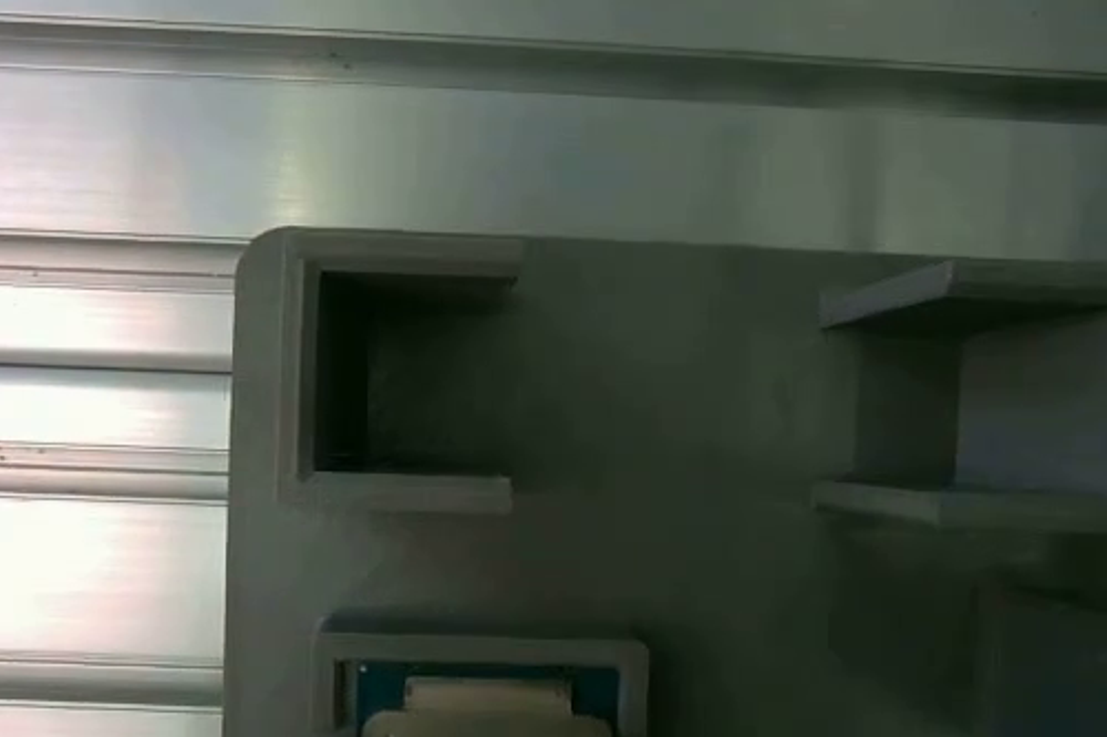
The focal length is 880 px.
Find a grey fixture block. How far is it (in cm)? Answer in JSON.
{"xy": [1001, 419], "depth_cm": 14.9}
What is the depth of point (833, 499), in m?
0.156
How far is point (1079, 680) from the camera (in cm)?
14.1
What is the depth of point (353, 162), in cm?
16.3
